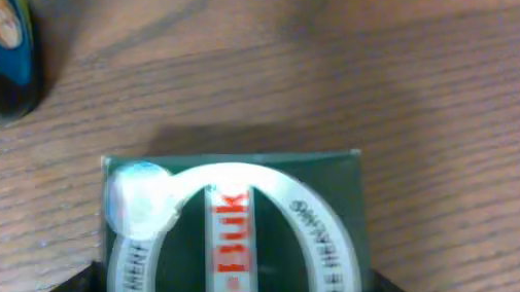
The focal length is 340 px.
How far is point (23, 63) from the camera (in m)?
0.09
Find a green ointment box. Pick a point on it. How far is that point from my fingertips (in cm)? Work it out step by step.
Where the fingertips would meet: pixel (228, 290), depth ≈ 9.5 cm
Green ointment box: pixel (238, 255), depth ≈ 7.7 cm
Forward = object depth - fingertip depth = 7.7 - 9.5 = -1.8 cm
Right of the fingertips ≈ 0.2 cm
Down from the fingertips ≈ -1.5 cm
Distance = sqrt(forward^2 + right^2 + down^2) = sqrt((-1.8)^2 + 0.2^2 + (-1.5)^2) = 2.4 cm
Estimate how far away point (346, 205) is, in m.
0.08
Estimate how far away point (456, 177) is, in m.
0.10
